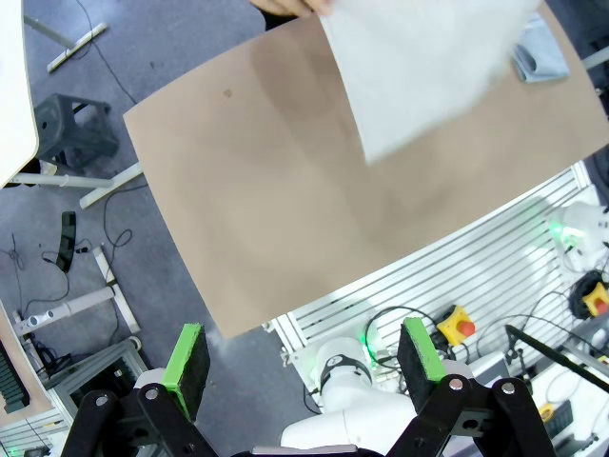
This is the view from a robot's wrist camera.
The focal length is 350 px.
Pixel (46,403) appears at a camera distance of 82.5 centimetres.
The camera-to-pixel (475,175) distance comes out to 70.3 centimetres.
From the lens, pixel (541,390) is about 81.5 centimetres away.
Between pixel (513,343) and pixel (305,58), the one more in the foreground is pixel (305,58).
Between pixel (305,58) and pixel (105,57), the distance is 164.8 centimetres.
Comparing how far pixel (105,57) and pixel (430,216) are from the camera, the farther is pixel (105,57).
